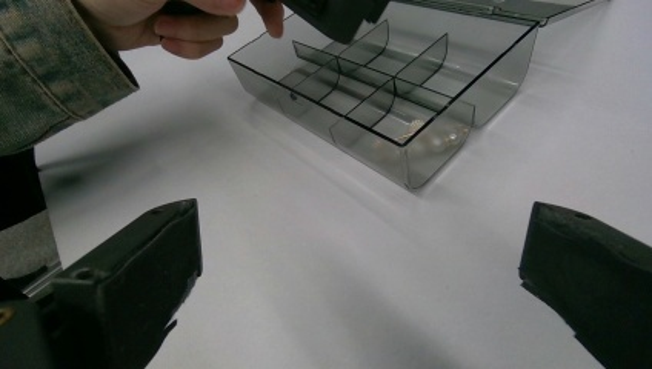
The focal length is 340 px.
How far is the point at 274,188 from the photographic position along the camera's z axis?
22.8cm

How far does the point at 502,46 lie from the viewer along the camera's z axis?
0.219 metres

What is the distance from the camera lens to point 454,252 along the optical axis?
0.551 feet

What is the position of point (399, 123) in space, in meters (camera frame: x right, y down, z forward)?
(0.051, -0.042, 0.231)

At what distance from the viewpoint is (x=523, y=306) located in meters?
0.145

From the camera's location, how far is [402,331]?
0.152 meters

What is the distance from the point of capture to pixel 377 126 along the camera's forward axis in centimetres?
23.6

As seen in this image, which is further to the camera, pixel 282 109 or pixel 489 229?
pixel 282 109

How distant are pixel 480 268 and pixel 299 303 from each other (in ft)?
0.300

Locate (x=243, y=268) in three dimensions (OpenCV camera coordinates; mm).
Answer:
(-48, 49, 195)

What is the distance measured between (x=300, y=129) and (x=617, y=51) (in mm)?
224

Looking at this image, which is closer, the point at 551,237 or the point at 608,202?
the point at 551,237

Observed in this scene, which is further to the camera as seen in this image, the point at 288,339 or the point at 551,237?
the point at 288,339

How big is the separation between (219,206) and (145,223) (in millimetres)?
166

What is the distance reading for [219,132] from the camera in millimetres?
285

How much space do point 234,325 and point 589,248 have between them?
0.528 feet

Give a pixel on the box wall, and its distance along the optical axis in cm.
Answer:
[435,140], 17.8 cm

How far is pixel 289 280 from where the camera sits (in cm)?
18.2
